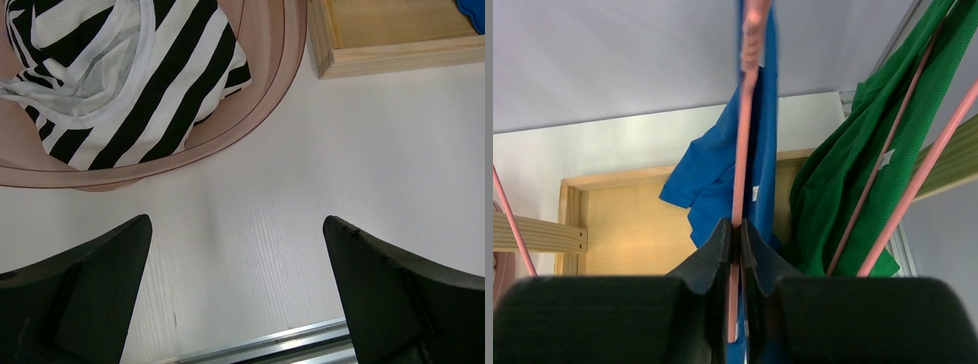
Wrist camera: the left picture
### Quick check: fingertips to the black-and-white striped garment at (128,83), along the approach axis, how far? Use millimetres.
159 millimetres

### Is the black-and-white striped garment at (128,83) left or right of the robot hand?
left

